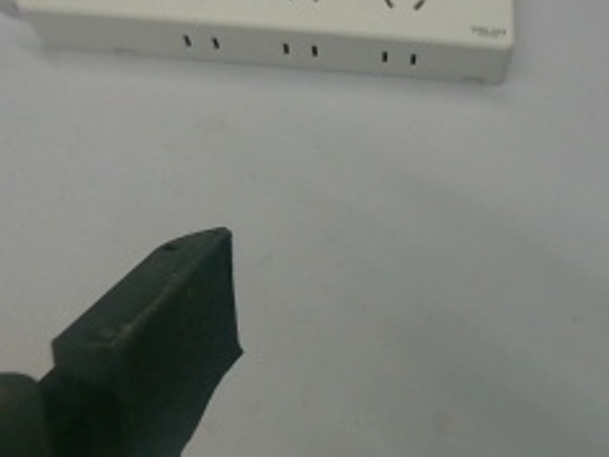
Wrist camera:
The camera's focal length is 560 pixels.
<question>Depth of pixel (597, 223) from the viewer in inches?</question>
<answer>8.4</answer>
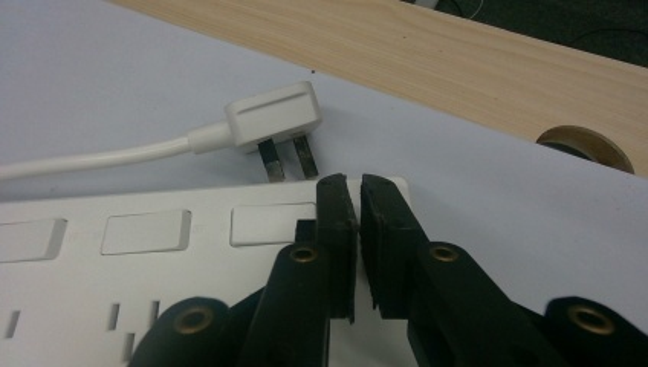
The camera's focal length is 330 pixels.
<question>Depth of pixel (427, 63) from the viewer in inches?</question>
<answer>8.0</answer>
